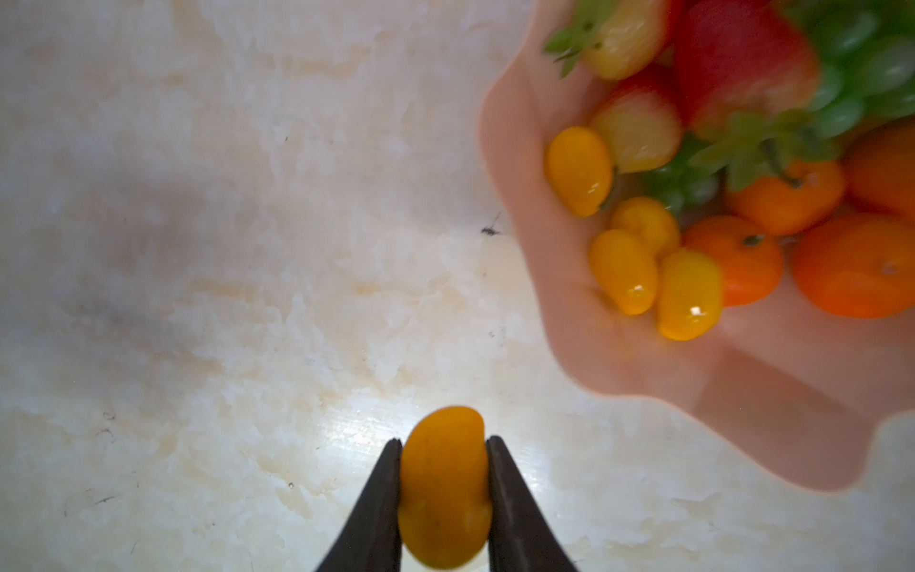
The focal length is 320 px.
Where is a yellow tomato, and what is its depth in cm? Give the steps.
Location: (579, 161)
Endpoints: (558, 134), (603, 202)
Apparent size = sqrt((603 - 558)^2 + (202 - 134)^2) = 82 px
Physical size ≈ 3.6 cm
Depth = focal length * physical size / apparent size = 320 * 3.6 / 82 = 14.0 cm
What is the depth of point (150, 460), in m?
0.227
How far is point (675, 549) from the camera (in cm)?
19.2
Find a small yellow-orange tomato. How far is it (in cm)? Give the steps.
Location: (691, 296)
Endpoints: (687, 339), (694, 251)
Apparent size = sqrt((694 - 687)^2 + (339 - 251)^2) = 88 px
Physical size ≈ 3.8 cm
Depth = focal length * physical size / apparent size = 320 * 3.8 / 88 = 13.8 cm
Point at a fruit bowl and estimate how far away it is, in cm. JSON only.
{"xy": [792, 378], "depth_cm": 14.6}
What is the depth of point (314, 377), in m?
0.211
